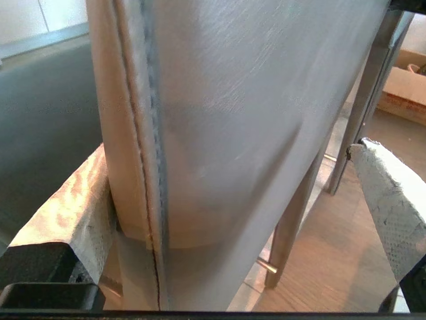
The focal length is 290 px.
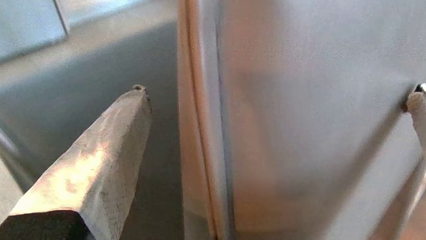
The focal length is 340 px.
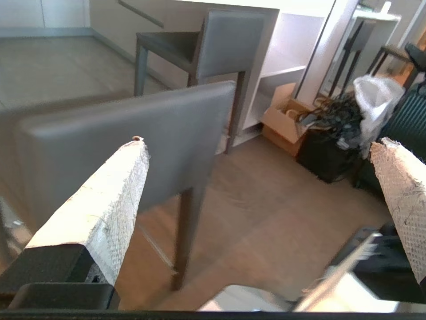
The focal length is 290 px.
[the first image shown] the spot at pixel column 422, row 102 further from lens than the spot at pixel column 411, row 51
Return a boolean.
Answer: false
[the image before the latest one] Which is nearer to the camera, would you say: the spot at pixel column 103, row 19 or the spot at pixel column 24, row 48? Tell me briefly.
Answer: The closer one is the spot at pixel column 24, row 48.
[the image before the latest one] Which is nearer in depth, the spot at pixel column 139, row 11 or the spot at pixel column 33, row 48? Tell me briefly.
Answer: The spot at pixel column 33, row 48 is nearer.
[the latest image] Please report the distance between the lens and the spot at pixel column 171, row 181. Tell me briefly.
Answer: The camera is 593 millimetres from the spot at pixel column 171, row 181.
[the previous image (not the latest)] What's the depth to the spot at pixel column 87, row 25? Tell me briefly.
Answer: About 1881 millimetres.
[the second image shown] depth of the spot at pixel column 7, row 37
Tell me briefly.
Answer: Roughly 1580 millimetres.
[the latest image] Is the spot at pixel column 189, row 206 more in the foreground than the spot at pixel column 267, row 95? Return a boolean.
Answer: true
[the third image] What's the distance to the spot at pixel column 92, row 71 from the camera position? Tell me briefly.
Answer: Maybe 2277 millimetres.
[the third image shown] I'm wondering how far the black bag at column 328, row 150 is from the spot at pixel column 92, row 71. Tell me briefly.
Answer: roughly 1809 millimetres
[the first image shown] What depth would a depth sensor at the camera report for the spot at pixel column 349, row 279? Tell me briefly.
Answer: About 815 millimetres from the camera.
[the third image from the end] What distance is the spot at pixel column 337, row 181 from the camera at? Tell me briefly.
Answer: Estimated at 1020 millimetres.
